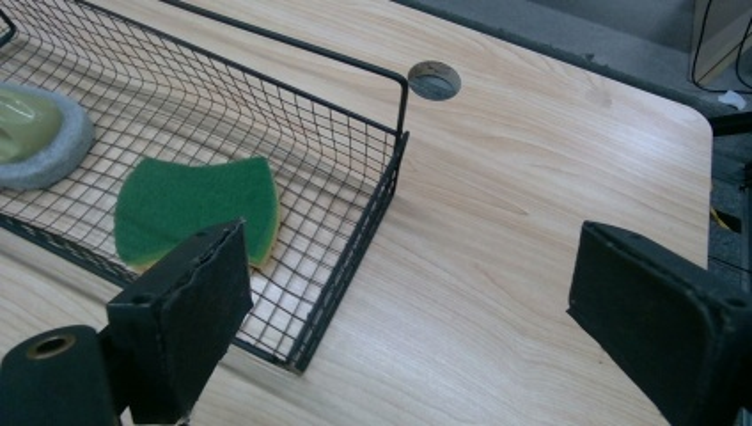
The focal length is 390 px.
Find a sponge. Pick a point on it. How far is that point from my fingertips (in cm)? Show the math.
Where the fingertips would meet: at (405, 235), depth ≈ 11.2 cm
Sponge: at (190, 208), depth ≈ 25.2 cm
Forward = object depth − fingertip depth = 25.2 − 11.2 = 14.0 cm
Right of the fingertips ≈ -13.0 cm
Down from the fingertips ≈ -0.9 cm
Distance = √(forward² + right² + down²) = √(14.0² + (-13.0)² + (-0.9)²) = 19.1 cm
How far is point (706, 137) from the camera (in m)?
0.345
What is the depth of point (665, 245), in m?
0.292
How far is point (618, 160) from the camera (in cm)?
32.6
